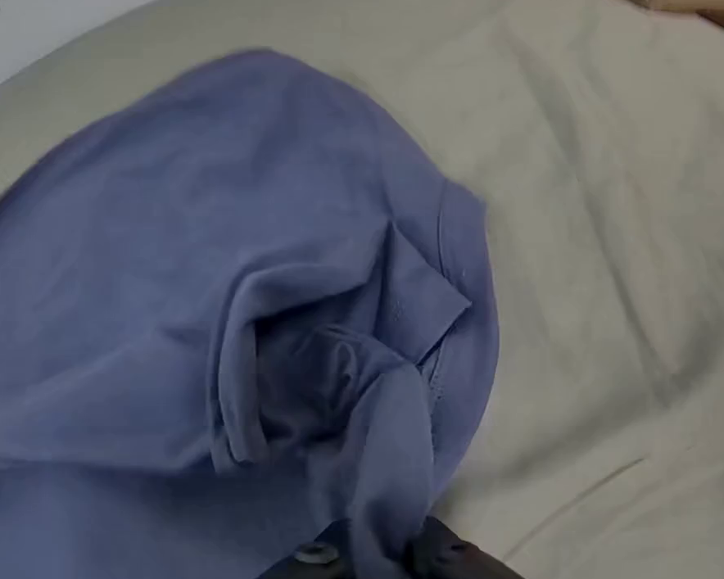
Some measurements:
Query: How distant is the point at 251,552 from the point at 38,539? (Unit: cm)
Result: 9.5
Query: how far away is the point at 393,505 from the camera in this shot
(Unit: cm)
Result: 10.1
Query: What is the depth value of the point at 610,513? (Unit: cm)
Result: 11.4
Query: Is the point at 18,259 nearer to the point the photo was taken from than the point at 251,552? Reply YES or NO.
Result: NO.
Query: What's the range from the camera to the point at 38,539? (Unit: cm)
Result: 13.5
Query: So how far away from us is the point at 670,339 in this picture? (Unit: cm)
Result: 14.3
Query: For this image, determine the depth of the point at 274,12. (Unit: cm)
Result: 44.2
